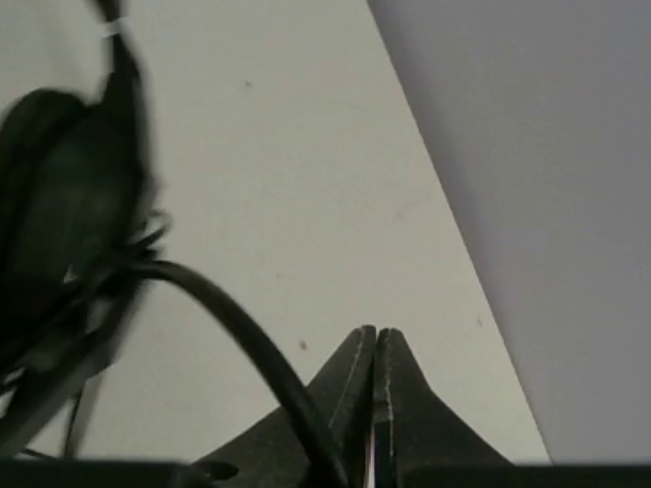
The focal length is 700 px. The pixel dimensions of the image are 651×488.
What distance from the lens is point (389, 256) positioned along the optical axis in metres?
0.602

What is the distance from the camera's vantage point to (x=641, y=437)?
1.974 ft

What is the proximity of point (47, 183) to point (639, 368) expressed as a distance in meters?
0.523

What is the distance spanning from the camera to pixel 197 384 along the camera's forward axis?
1.560 ft

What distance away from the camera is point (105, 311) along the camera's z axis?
0.786ft

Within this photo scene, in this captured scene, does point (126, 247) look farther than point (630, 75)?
No

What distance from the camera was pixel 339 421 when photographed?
9.7 centimetres

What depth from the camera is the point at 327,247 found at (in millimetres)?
565

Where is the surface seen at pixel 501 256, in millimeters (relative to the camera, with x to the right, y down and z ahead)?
(169, 12, 655)

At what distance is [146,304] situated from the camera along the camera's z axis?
468 millimetres

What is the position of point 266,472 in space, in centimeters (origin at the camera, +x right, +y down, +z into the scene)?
(-0.6, 2.4, 7.4)

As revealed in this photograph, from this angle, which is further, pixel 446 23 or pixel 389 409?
pixel 446 23

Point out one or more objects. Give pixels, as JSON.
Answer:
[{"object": "thin black cable", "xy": [274, 366]}]

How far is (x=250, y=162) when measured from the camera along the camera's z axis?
540mm

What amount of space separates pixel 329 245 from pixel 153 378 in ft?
0.585

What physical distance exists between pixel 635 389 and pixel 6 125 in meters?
0.548

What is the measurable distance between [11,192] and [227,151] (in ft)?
1.019

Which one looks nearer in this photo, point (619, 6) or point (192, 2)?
point (619, 6)
